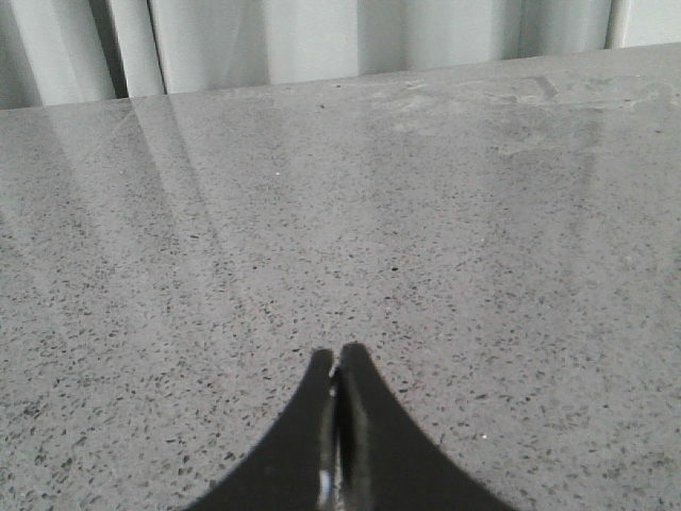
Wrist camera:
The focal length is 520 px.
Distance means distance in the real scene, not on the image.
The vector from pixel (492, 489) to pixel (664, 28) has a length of 65.1 cm.
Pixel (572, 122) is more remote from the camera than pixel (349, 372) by 32.8 cm.
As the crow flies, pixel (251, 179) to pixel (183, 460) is 23.9 cm.
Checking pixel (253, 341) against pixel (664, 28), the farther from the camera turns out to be pixel (664, 28).
